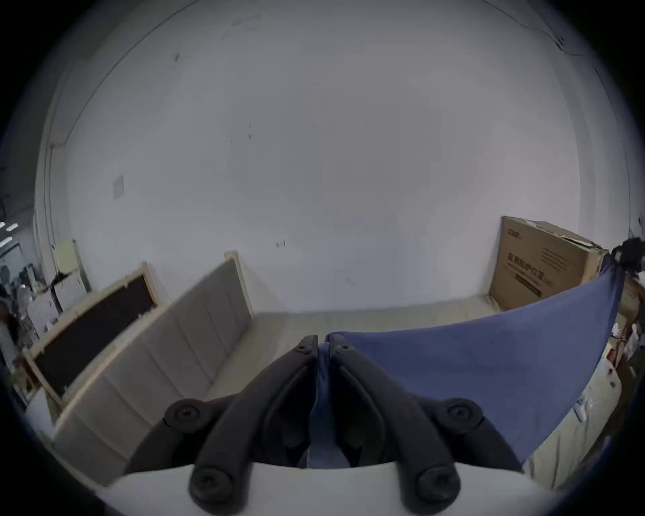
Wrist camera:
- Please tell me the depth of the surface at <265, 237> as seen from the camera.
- 93 centimetres
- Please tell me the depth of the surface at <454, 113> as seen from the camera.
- 61 centimetres
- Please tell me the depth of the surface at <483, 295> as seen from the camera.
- 92 centimetres
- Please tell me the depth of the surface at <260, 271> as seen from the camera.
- 100 centimetres
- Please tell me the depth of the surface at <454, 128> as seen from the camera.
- 65 centimetres
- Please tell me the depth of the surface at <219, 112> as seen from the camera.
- 71 centimetres
